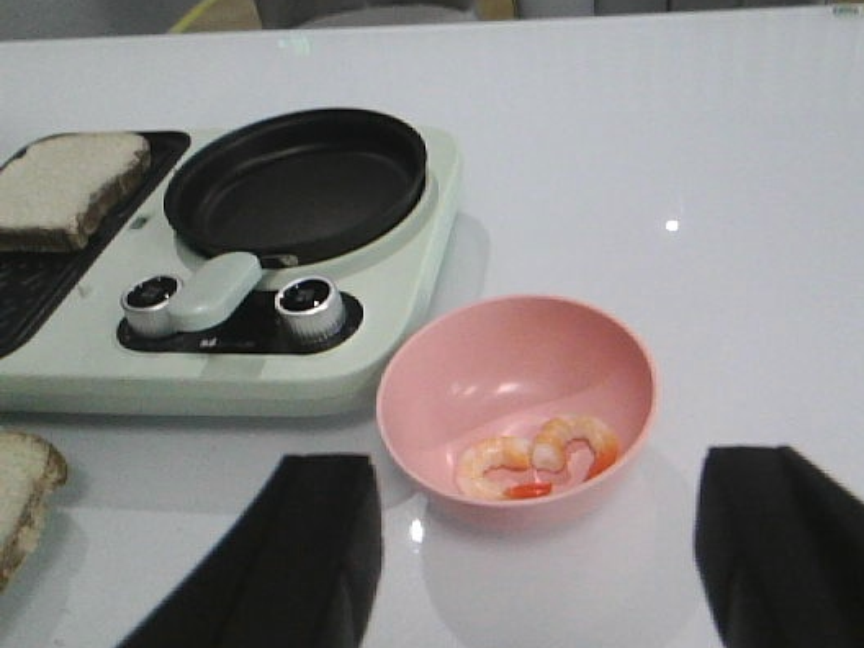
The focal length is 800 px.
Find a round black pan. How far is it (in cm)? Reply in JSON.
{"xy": [303, 185], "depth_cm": 54.1}
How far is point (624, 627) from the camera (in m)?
0.346
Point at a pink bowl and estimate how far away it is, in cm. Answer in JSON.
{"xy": [508, 364], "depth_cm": 42.7}
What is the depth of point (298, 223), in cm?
50.4
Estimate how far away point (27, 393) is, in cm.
42.9
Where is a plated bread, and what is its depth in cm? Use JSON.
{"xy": [71, 177], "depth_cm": 53.9}
